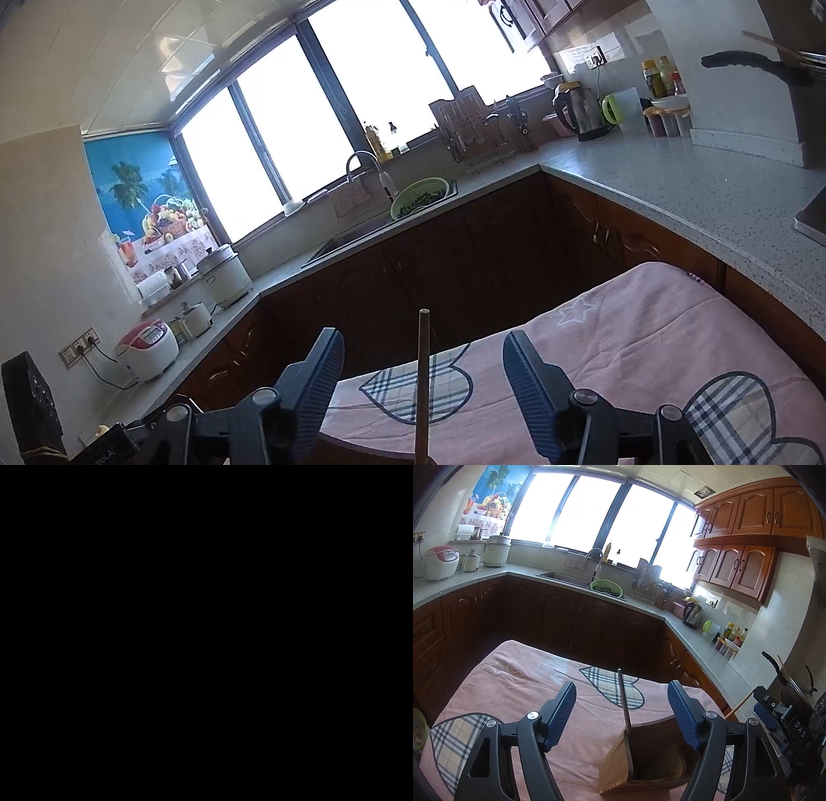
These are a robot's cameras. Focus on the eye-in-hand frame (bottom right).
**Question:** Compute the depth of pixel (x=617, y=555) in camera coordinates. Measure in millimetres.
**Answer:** 1562 millimetres

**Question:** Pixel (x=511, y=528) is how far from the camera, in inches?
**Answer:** 50 inches

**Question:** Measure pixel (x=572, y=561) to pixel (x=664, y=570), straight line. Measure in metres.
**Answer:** 1.07 metres

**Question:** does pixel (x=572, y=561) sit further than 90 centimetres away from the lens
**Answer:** Yes

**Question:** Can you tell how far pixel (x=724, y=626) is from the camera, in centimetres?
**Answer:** 122 centimetres

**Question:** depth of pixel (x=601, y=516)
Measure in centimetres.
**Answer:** 141 centimetres

